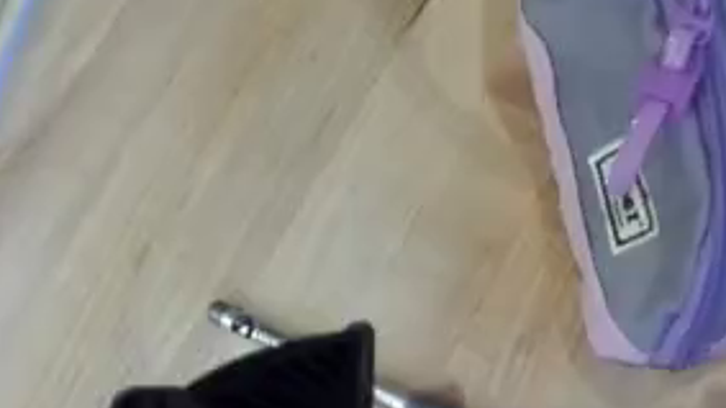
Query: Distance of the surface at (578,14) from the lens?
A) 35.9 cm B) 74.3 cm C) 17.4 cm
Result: A) 35.9 cm
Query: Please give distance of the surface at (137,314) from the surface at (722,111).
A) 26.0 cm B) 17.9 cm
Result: A) 26.0 cm
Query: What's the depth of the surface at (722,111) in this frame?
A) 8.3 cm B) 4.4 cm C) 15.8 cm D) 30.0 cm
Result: D) 30.0 cm
